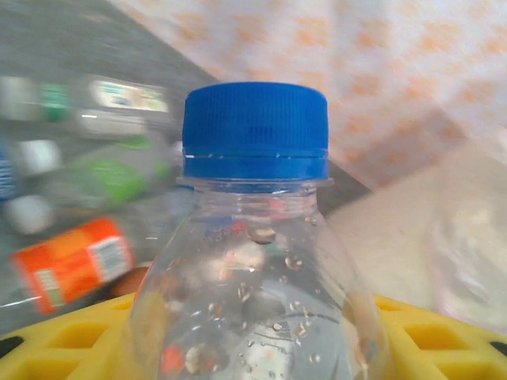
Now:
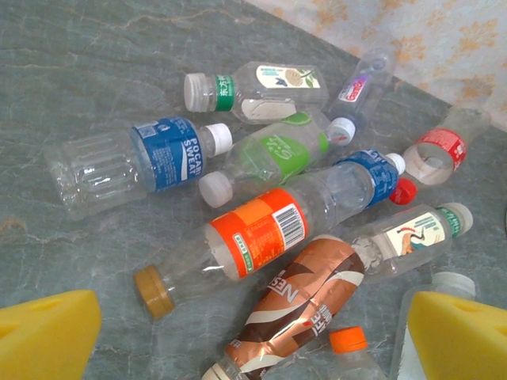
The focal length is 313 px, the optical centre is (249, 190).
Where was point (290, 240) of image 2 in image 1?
[109, 272]
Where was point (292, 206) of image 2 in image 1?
[115, 238]
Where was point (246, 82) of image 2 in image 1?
[82, 97]
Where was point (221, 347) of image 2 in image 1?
out of view
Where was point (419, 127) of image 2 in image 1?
hidden
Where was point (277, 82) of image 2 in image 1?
[118, 101]
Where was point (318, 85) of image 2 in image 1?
[163, 109]
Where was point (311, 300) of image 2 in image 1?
hidden
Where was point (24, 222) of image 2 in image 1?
out of view
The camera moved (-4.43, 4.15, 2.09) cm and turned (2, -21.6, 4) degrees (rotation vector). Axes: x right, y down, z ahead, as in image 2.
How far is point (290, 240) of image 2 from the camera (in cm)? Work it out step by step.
Same point in image 1: (109, 272)
Lens distortion: small
Corrected for the turn = (109, 272) rotated by (-2, 21.6, -4) degrees = (240, 281)
Parallax in x = 240 - 290 = -50 px
Pixels from centre = 240 - 249 = -9 px
Depth = (focal length × move right - pixels from centre × move ahead) / parallax = (313 × (-4.43) - (-9) × 2.09) / (-50) = (-1386.59 - (-18.81)) / (-50) = -1367.78 / (-50) = 27.4 cm
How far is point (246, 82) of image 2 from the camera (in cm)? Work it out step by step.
Same point in image 1: (82, 97)
Lens distortion: small
Corrected for the turn = (82, 97) rotated by (-2, 21.6, -4) degrees = (209, 125)
Parallax in y = 125 - 82 = 43 px
Pixels from centre = 125 - 190 = -65 px
Depth = (focal length × move down - pixels from centre × move ahead) / parallax = (313 × 4.15 - (-65) × 2.09) / 43 = (1298.95 - (-135.85)) / 43 = 1434.8 / 43 = 33.4 cm
